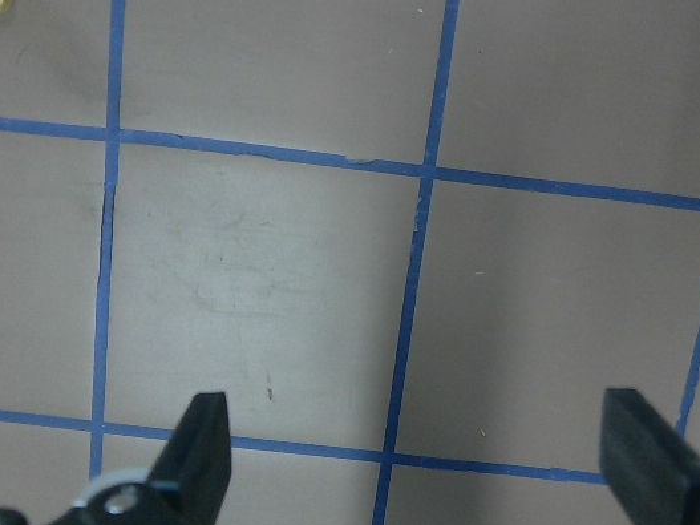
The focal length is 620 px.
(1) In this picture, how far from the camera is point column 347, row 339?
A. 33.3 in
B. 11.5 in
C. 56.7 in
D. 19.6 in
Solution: D.
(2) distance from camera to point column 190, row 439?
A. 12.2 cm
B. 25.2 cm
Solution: A.
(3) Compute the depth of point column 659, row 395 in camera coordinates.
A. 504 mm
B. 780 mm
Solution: A.
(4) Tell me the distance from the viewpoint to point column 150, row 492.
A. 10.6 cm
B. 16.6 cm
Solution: A.
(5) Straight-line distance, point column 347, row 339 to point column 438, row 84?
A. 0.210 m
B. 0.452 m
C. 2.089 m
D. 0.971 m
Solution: A.
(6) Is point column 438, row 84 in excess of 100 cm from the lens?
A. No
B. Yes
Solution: A.
